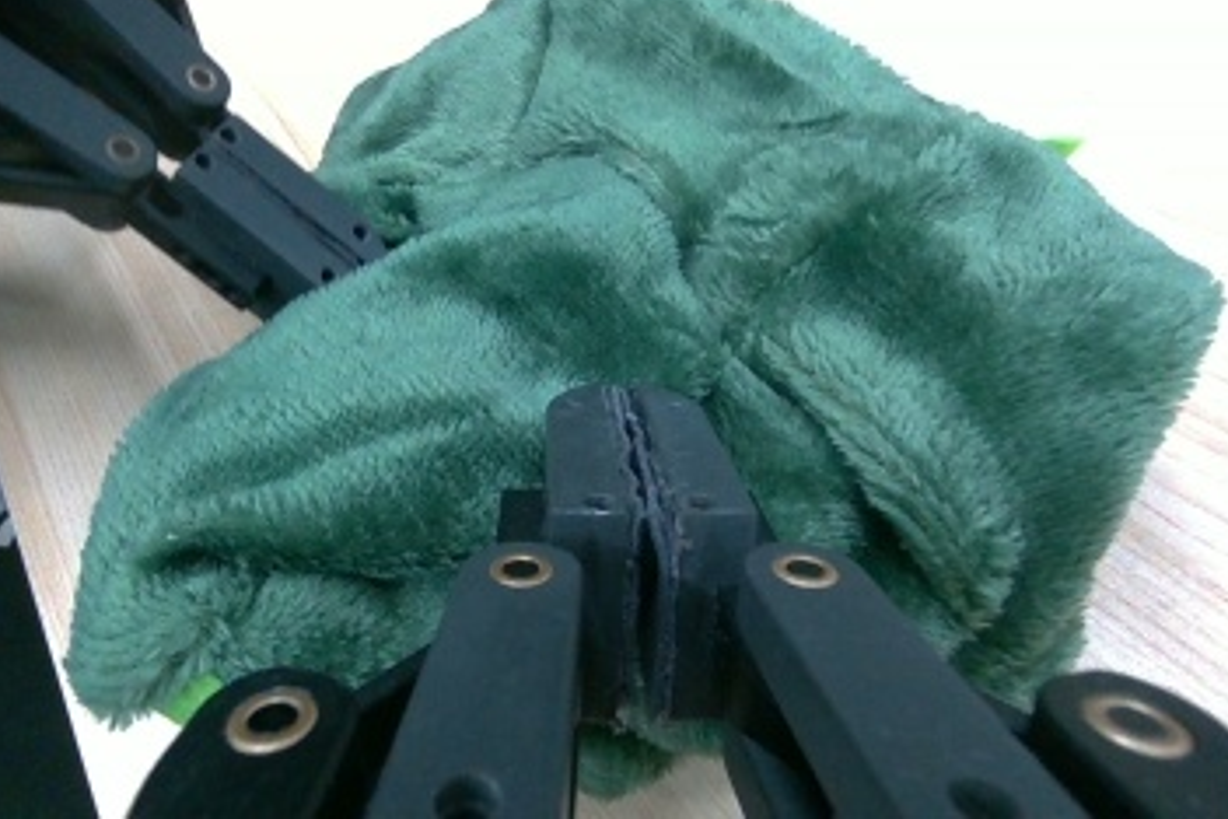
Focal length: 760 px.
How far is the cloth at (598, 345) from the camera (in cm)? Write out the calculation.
Real span ≈ 13.7 cm
Endpoints: (226, 353), (1213, 334)
Span in pixels = √((1213 − 226)² + (353 − 334)²) = 987 px
Distance = focal length × real span ÷ span in pixels = 760 × 13.7 ÷ 987 = 10.5 cm
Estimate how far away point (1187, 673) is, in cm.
11.6
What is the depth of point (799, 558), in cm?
7.1
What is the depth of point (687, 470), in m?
0.08
